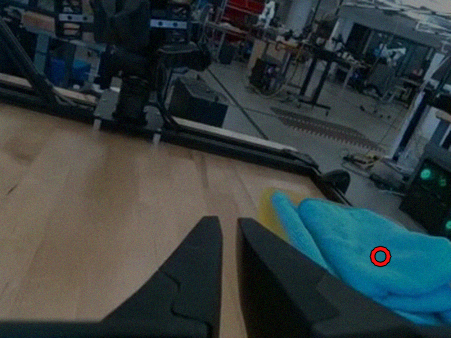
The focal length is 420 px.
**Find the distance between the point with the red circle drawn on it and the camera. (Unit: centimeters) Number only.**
36.3

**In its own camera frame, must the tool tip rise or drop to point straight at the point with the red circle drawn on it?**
down

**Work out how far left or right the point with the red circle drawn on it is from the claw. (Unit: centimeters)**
15.8 right

